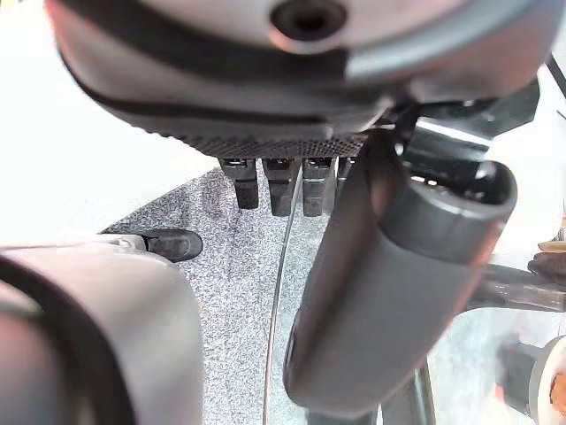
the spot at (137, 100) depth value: 0.058 metres
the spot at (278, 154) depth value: 0.085 metres
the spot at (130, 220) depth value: 0.519 metres
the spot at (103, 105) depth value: 0.061 metres
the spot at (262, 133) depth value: 0.069 metres
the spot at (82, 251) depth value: 0.140 metres
